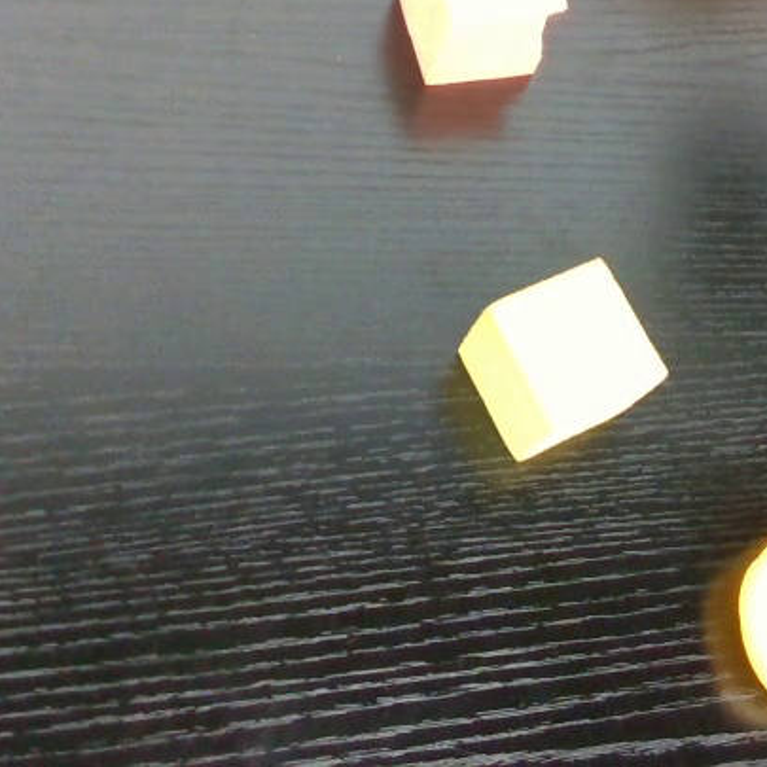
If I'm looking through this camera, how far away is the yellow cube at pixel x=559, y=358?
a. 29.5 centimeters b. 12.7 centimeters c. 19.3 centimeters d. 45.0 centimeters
a

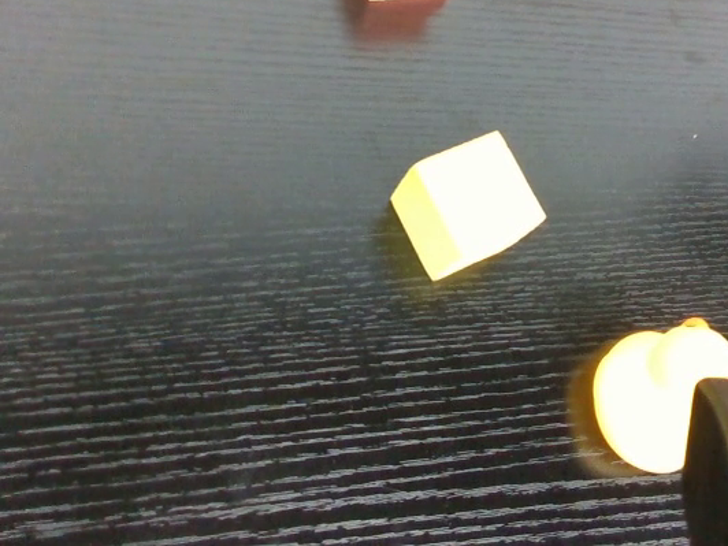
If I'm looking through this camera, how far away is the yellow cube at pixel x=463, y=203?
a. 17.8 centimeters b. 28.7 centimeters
b

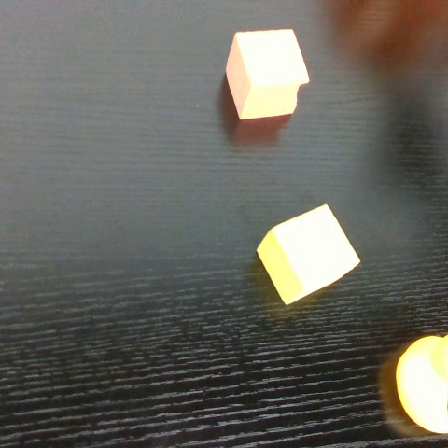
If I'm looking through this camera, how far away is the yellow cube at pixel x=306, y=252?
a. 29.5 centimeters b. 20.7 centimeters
a

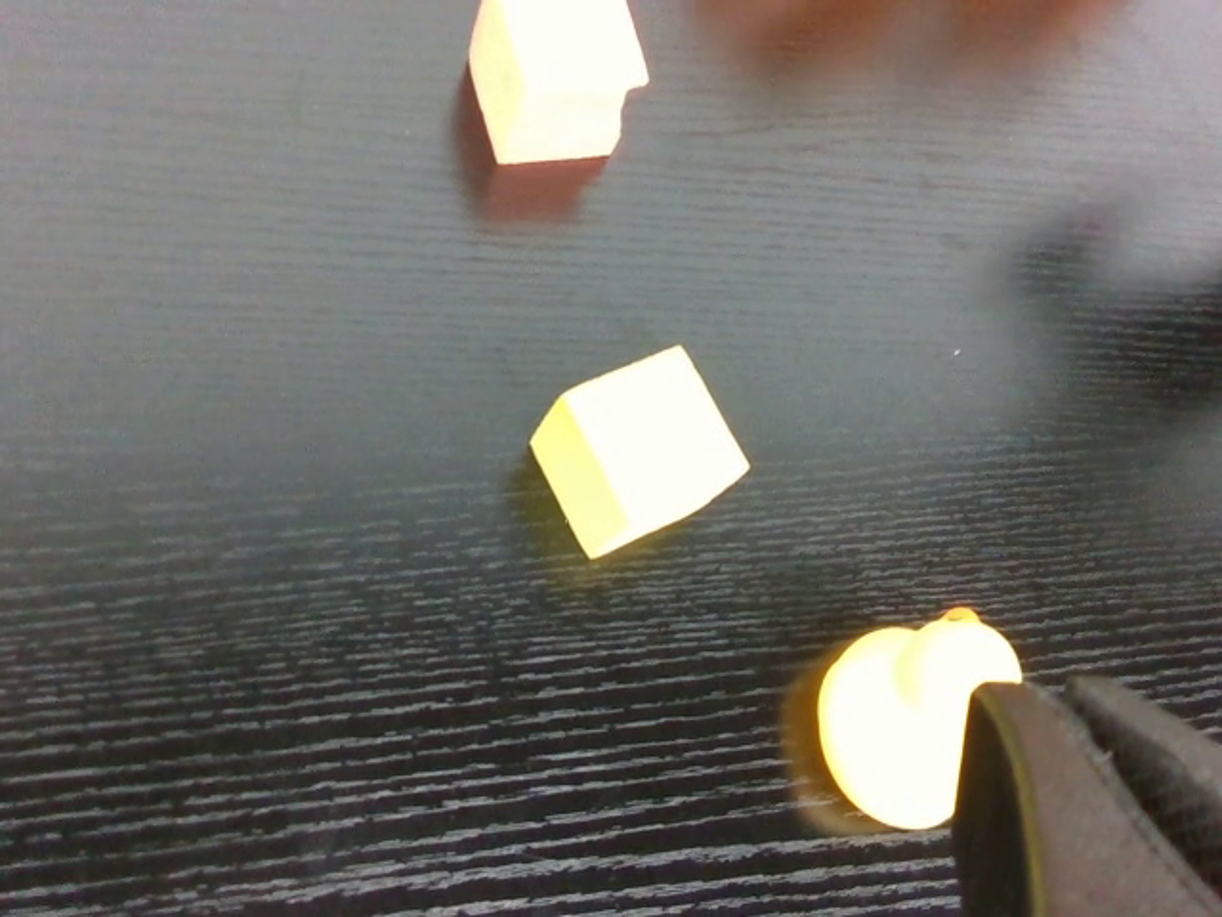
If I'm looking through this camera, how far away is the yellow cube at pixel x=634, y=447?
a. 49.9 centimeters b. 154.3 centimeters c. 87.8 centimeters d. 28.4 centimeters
d

